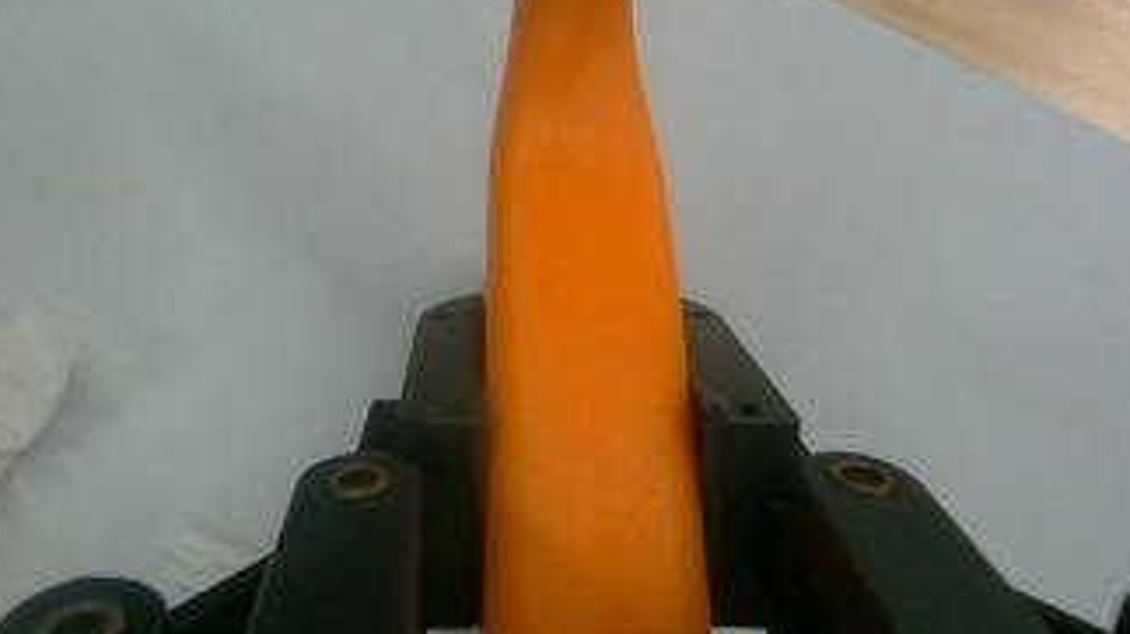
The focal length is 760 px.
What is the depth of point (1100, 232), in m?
0.188
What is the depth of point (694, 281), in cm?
17.9
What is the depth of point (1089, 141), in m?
0.202
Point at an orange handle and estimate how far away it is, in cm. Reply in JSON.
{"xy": [596, 576], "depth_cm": 7.3}
